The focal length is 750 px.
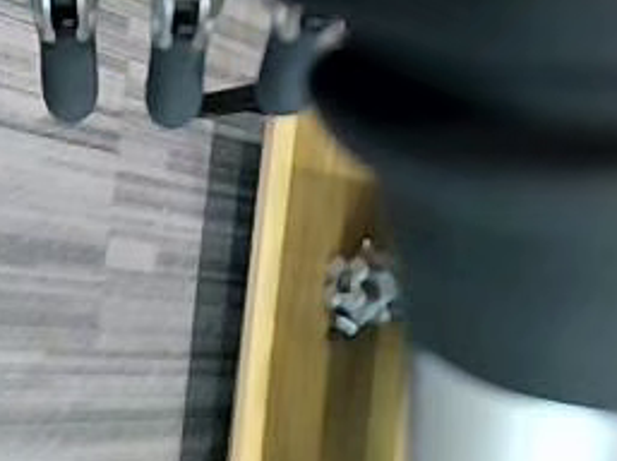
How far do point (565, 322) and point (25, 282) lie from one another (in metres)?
0.687

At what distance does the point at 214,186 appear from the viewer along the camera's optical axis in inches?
34.93

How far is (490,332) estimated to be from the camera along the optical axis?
8.8 cm

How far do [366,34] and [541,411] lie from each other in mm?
48

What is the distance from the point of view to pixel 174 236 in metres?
0.843

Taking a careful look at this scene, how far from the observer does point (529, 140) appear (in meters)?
0.070

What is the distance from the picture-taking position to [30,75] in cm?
69.4

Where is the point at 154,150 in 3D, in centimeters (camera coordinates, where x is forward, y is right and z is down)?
(81.7, -17.0, -8.9)

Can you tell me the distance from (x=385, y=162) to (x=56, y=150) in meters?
0.694

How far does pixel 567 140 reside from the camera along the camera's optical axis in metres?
0.069

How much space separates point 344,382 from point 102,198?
353 mm

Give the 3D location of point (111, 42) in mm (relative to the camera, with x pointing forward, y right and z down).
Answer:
(767, -206, -197)

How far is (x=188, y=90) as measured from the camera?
0.502 ft

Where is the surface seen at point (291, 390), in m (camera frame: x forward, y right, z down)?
(0.832, -0.020, 0.175)

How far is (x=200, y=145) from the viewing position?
2.847ft

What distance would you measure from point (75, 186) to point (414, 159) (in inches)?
27.91

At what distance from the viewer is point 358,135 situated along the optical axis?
0.081 metres
